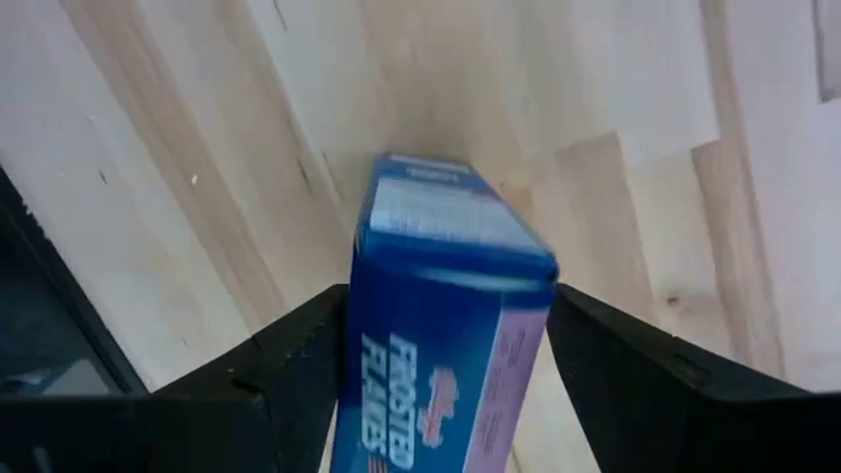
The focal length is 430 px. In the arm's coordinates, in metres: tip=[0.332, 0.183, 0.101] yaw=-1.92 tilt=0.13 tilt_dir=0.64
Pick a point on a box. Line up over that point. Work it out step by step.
Box: at (454, 273)
Where the gripper would land: (458, 305)
Error right in the picture ≈ -0.001 m
Error up in the picture ≈ 0.019 m
Picture right, in the arm's axes = (cos(yaw), sin(yaw)) = (cos(-1.92), sin(-1.92)) = (-0.342, -0.940)
Picture up, in the arm's axes = (-sin(yaw), cos(yaw)) = (0.940, -0.342)
Move = error right × picture right + error up × picture up = -0.001 × (-0.342, -0.940) + 0.019 × (0.940, -0.342) = (0.018, -0.006) m
Goal = tip + move = (0.332, 0.183) + (0.018, -0.006) = (0.350, 0.177) m
Distance to move = √(0.018² + (-0.006)²) = 0.019 m
Lined up already (within 0.02 m)? 0.019 < 0.02, so yes
